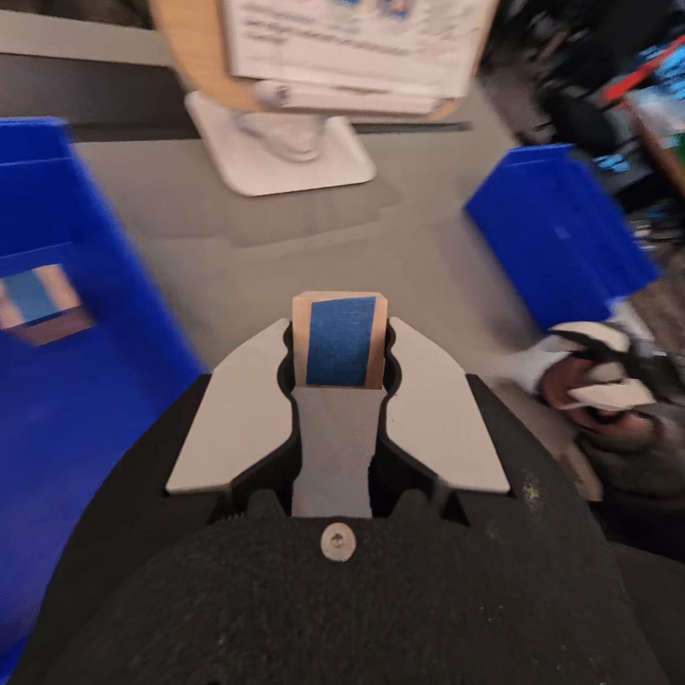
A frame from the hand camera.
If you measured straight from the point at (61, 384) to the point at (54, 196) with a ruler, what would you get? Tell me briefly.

5.7 inches

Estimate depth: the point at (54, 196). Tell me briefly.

About 8.7 inches.

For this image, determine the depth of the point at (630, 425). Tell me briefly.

It's roughly 13.3 inches from the lens.

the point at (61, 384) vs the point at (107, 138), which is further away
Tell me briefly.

The point at (107, 138), it's more distant.

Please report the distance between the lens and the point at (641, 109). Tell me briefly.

The depth is 47.5 inches.

